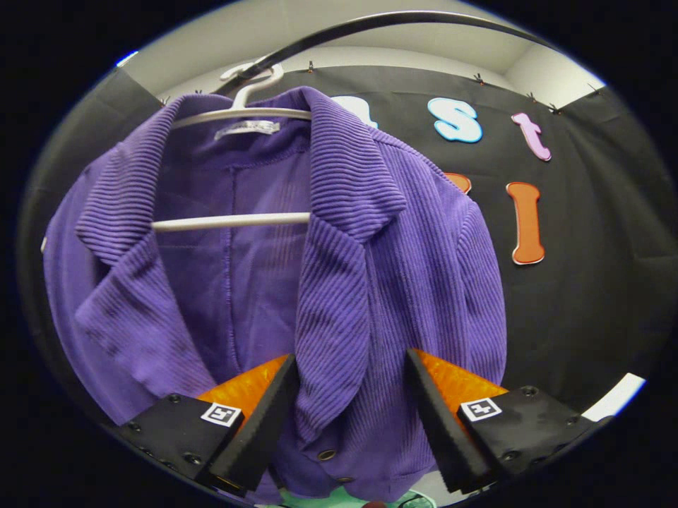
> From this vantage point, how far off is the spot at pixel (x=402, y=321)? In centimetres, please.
I'd estimate 12.7 centimetres.
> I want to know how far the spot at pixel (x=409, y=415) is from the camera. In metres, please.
The spot at pixel (x=409, y=415) sits about 0.114 metres away.
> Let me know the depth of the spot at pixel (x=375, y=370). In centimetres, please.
11.9 centimetres, roughly.
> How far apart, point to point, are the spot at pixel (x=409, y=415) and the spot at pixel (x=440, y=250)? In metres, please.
I get 0.135 metres.
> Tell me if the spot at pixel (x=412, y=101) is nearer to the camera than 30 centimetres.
no
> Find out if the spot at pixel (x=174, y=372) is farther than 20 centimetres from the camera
no
